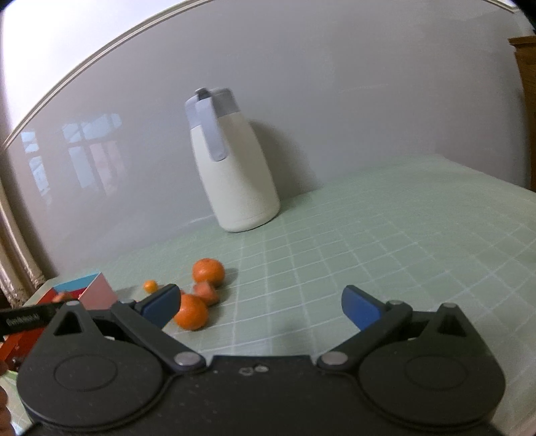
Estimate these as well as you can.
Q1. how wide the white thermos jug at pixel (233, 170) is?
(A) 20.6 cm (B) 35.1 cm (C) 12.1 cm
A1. C

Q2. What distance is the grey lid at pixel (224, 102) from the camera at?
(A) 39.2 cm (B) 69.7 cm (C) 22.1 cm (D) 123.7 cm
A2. A

